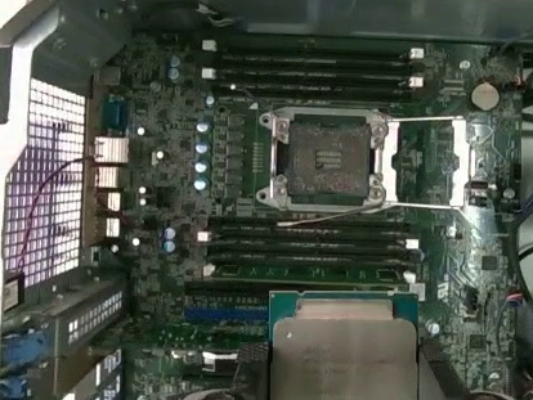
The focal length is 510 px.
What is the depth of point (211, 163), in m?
0.372
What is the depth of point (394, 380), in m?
0.151
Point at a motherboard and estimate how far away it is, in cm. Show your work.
Location: (299, 163)
Opposite edges: (119, 221), (495, 221)
Apparent span = 495 - 119 = 376 px
True span ~ 27.3 cm
Distance from the camera = focal length * true span / apparent span = 510 * 27.3 / 376 = 37.0 cm
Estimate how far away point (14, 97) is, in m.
0.238
